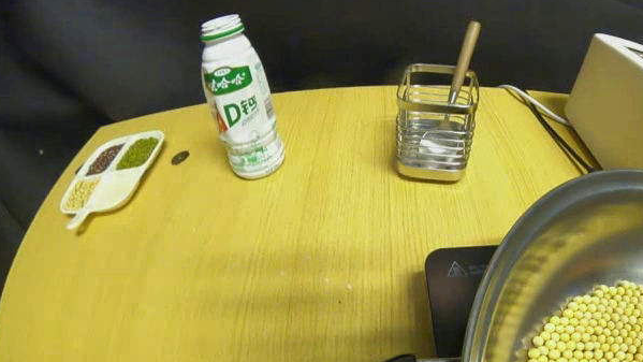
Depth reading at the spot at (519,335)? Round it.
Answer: 14 cm
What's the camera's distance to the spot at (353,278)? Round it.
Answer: 27 cm
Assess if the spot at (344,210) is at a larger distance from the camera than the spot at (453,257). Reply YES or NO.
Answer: YES
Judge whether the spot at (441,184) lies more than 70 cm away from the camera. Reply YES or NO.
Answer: NO
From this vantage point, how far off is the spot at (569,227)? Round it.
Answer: 15 cm
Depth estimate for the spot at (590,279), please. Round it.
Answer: 16 cm
